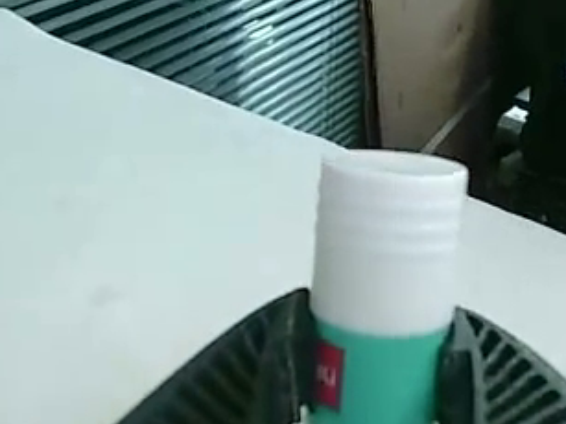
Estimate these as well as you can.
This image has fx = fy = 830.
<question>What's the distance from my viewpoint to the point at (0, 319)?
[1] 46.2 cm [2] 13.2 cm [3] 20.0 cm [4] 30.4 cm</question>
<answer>1</answer>
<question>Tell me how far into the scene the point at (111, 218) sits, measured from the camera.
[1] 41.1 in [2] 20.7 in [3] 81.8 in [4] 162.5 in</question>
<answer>2</answer>
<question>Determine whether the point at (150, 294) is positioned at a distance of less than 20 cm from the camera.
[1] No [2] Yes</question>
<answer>1</answer>
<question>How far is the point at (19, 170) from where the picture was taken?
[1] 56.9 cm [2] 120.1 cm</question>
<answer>1</answer>
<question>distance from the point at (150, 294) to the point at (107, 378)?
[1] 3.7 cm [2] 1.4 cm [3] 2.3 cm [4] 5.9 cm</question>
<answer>4</answer>
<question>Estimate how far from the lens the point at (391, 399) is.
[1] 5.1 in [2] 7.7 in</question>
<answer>1</answer>
